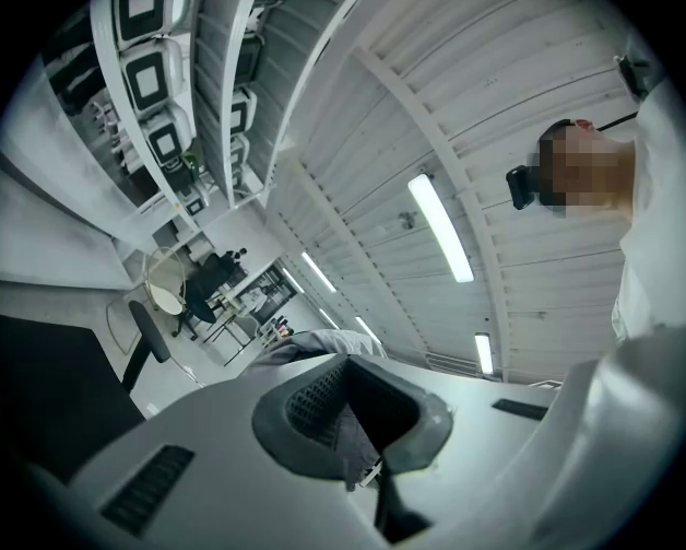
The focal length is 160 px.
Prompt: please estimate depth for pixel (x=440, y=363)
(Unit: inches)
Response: 133.4 in

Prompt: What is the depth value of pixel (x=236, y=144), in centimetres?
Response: 89.5 cm

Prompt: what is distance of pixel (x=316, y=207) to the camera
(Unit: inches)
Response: 117.3 in

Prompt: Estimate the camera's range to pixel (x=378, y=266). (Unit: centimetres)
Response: 303.9 cm

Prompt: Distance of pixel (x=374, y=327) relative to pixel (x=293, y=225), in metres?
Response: 3.726 m

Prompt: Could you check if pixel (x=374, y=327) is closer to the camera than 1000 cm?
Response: yes

